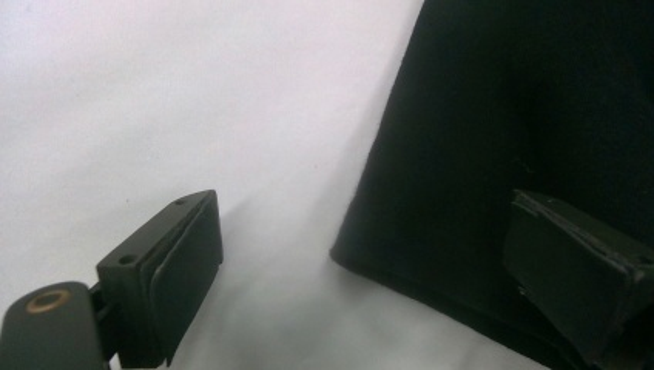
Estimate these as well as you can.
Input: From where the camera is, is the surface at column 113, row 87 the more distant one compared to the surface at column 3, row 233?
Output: yes
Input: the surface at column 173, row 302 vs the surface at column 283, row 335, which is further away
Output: the surface at column 283, row 335
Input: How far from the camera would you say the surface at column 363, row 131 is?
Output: about 13.2 cm
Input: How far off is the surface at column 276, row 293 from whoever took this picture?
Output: about 10.7 cm
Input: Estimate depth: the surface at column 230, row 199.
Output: about 11.4 cm
